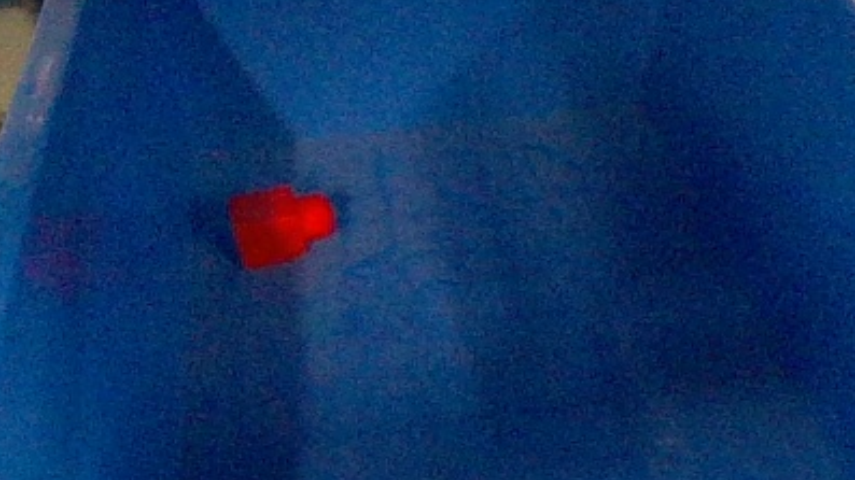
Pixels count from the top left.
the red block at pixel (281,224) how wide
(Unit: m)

0.06 m

